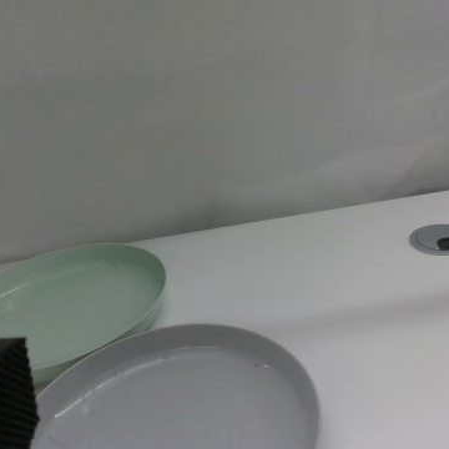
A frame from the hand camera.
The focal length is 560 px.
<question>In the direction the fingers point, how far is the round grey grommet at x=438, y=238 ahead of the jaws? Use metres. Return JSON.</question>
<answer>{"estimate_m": 0.392}</answer>
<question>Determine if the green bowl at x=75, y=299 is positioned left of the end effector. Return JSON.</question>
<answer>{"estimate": true}</answer>
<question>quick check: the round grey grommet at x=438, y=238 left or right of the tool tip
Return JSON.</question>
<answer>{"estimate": "right"}</answer>
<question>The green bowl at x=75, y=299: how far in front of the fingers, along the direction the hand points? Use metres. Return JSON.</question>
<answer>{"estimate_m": 0.364}</answer>
